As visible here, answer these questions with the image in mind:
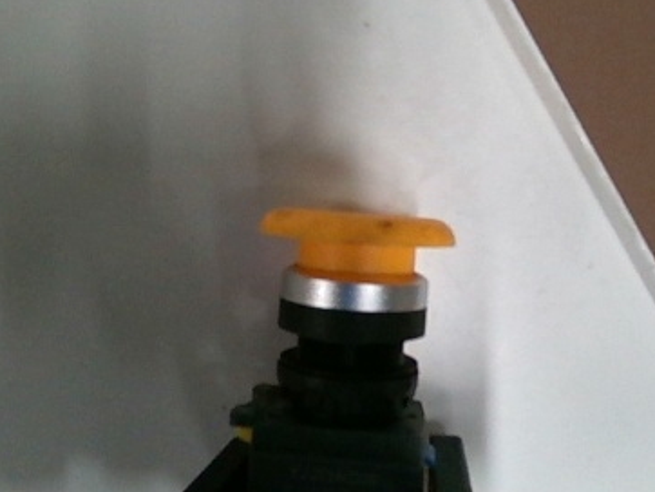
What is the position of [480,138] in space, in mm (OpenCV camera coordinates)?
(38, -27, 171)

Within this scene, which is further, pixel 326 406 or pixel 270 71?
pixel 270 71

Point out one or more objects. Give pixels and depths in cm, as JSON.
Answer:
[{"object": "drawer floor", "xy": [82, 56], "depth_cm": 16.9}]

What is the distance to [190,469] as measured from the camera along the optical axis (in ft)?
0.574

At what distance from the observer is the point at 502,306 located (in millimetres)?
174

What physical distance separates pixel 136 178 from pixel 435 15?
82 millimetres

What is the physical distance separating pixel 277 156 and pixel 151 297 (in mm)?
46

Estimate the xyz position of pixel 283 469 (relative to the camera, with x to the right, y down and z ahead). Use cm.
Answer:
(-0.8, 4.2, 13.5)

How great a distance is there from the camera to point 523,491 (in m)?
0.177

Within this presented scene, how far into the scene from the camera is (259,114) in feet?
0.559

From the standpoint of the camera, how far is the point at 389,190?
0.172 meters

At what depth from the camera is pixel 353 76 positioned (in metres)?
0.169

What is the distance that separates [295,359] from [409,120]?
65mm

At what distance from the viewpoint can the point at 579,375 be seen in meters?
0.176

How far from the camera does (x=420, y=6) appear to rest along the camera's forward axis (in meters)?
0.167

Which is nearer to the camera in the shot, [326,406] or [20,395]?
[326,406]

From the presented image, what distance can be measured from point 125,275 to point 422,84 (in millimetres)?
86
